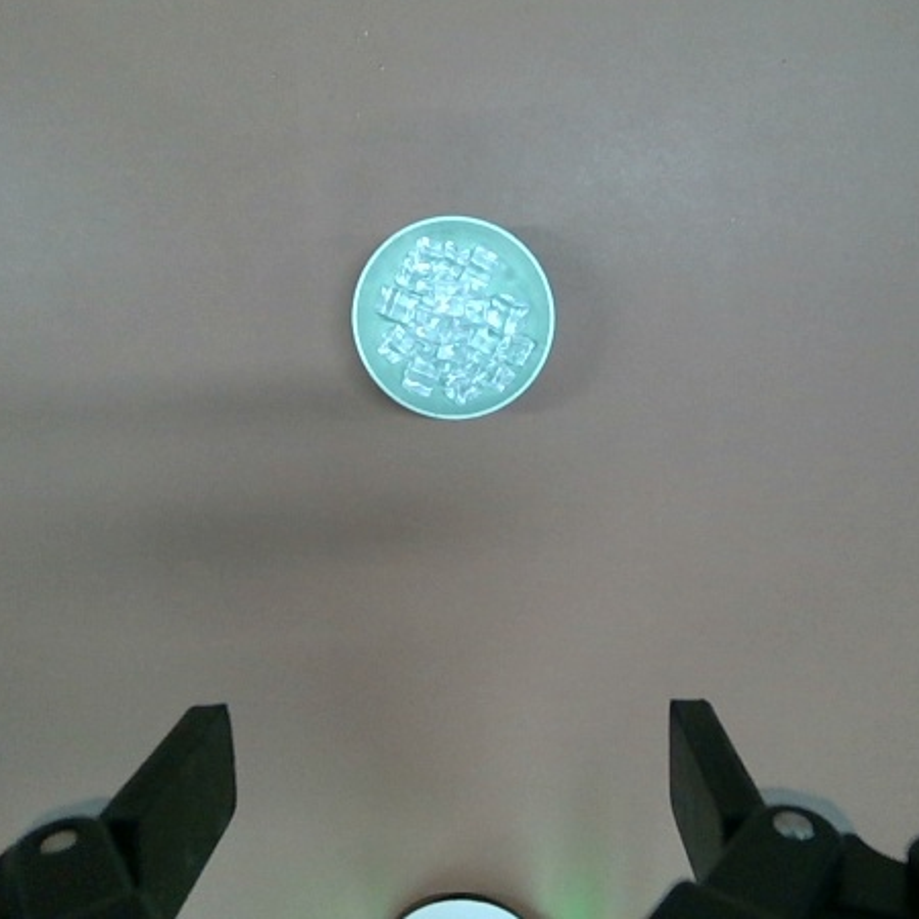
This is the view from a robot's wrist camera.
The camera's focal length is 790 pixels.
Input: After a 200 mm push forward along its pointing axis, is the end effector still shy of the pale green bowl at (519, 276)? Answer in JSON.
Output: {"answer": true}
Input: Across and up/down, how far is the pale green bowl from where the TCP is pointing in mm? Answer in JSON. Use signs: + is right and down.
Output: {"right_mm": 26, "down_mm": -122}
